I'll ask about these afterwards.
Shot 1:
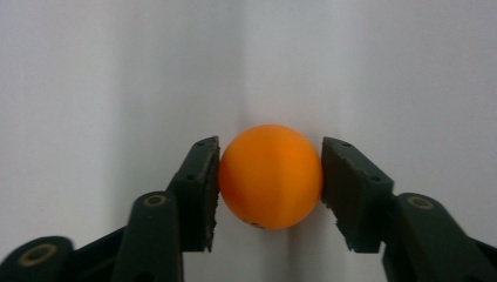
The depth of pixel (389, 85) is 11 cm.
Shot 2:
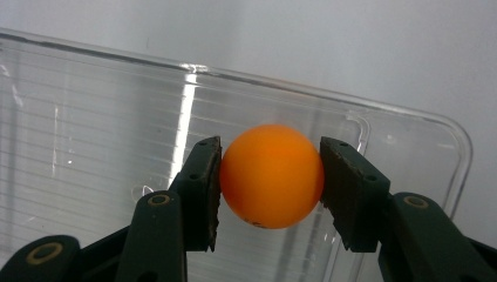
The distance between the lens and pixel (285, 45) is 15 cm.
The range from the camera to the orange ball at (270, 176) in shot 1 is 8 cm.
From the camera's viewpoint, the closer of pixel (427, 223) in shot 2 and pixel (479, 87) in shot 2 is pixel (427, 223) in shot 2.
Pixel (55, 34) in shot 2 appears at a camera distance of 16 cm.
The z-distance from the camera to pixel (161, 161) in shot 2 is 17 cm.
